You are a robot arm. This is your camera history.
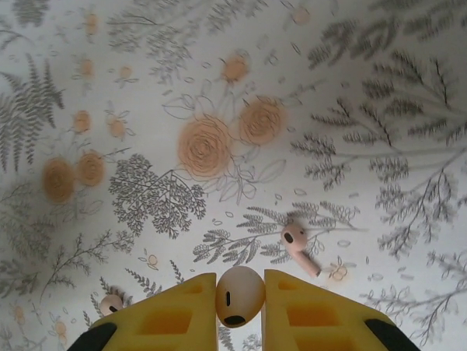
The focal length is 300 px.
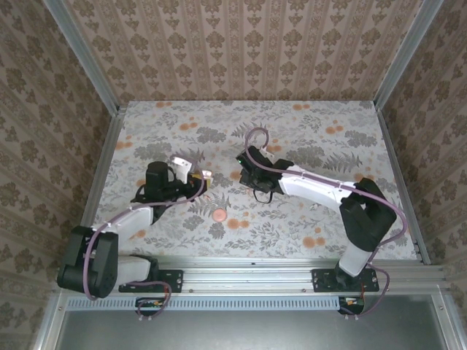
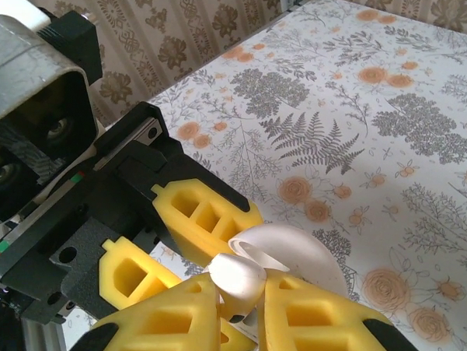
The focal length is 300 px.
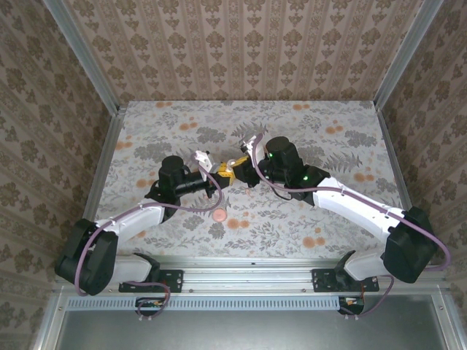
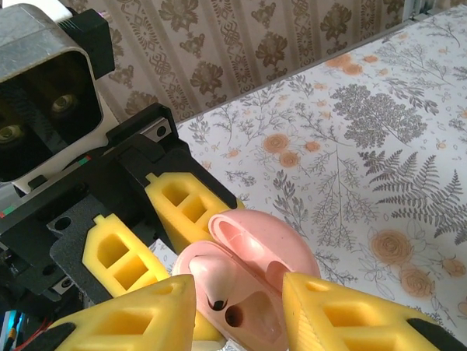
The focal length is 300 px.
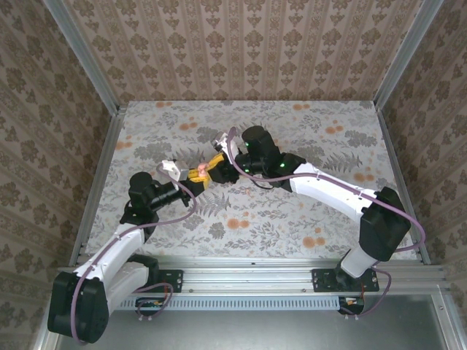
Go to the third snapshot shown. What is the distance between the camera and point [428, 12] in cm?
50.0
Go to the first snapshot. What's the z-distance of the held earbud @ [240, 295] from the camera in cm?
7.9
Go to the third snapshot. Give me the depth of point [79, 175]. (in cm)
12.3
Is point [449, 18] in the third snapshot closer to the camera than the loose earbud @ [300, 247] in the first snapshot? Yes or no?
No.
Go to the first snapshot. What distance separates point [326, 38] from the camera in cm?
16.8
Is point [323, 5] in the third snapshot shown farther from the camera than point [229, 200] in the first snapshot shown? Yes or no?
Yes.
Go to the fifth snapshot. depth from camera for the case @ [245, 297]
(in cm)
10.3
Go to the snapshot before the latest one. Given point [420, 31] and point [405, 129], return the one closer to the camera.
point [405, 129]
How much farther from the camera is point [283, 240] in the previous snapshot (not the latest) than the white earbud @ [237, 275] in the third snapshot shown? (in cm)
2.3
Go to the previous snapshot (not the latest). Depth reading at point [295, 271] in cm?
9.6
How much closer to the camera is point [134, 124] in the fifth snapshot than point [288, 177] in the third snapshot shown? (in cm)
24.5
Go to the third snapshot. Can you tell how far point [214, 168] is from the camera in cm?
44.0
